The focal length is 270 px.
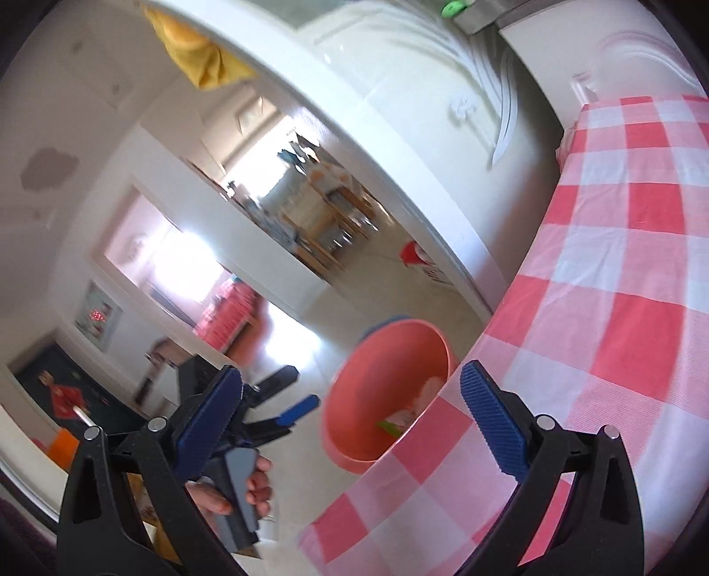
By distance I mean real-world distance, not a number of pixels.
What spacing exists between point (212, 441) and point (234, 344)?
4.109m

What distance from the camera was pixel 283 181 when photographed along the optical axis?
6.349 ft

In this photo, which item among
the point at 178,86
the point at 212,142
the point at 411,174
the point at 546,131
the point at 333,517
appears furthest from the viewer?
the point at 212,142

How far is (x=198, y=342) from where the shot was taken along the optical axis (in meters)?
2.215

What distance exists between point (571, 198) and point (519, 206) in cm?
26.7

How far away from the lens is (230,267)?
6.929 ft

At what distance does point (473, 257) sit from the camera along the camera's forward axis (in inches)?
14.28

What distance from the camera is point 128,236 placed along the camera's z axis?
2524mm

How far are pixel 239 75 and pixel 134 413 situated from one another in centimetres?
282.1

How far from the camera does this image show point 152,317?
6.174 feet

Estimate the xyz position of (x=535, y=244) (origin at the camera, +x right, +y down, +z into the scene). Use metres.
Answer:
(0.163, -0.040, 0.197)

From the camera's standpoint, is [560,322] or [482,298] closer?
[560,322]

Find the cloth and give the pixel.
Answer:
[621,288]

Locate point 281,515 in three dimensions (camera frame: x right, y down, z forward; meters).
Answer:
(-0.337, 1.102, 0.950)

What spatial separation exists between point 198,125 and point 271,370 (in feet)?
10.010

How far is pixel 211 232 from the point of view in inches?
78.13

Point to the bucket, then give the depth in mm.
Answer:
[381, 399], 458 mm

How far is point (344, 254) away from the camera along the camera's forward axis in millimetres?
2553

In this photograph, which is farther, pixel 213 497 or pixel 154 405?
pixel 154 405
